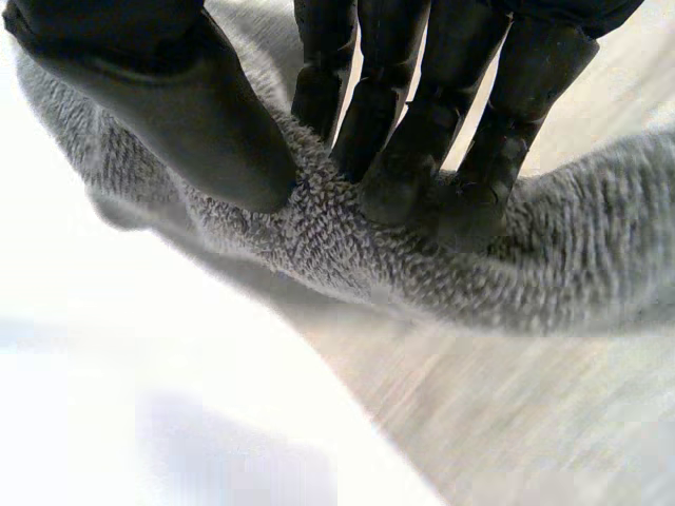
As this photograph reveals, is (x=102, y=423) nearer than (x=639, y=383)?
Yes

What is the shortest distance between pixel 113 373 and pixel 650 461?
0.616 m

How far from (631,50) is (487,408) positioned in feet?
1.800

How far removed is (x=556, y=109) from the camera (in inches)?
24.61

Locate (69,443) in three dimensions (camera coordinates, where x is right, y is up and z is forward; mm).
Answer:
(-239, -175, 371)

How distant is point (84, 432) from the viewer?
0.383 meters

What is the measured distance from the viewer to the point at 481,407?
1.940 feet

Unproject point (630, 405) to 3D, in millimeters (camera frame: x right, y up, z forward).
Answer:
(361, -190, 501)

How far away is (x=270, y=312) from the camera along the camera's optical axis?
0.743 metres

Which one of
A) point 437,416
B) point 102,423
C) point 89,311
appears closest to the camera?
point 102,423

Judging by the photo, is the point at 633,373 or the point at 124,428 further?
the point at 633,373

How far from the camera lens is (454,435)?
0.602 meters

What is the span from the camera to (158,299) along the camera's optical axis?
59.8 cm

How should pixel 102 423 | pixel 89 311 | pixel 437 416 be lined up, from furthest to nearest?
pixel 437 416, pixel 89 311, pixel 102 423

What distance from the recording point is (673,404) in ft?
1.576

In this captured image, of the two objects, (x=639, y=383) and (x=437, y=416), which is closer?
(x=639, y=383)

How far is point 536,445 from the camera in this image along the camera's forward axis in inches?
21.43

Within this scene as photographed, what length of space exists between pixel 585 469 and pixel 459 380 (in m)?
0.183

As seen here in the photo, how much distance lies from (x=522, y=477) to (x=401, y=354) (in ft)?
0.760

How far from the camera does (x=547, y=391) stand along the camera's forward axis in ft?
1.809

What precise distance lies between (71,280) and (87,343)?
109mm

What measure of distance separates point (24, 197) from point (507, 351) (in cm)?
74.2

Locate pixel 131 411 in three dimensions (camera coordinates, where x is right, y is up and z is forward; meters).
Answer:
(-0.204, -0.164, 0.416)
